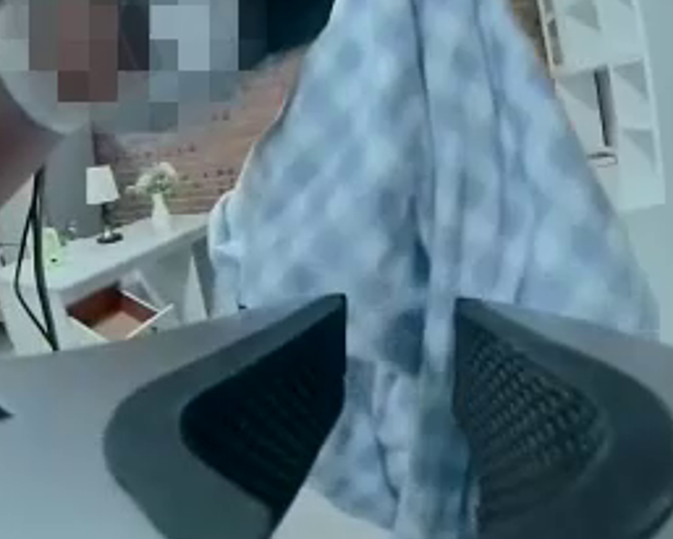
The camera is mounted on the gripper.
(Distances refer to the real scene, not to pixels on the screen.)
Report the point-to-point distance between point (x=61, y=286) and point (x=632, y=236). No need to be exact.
Roughly 79 in
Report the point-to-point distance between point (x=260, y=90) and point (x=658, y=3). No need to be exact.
Roughly 85 in
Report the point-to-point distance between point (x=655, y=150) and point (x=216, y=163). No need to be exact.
Roughly 94 in
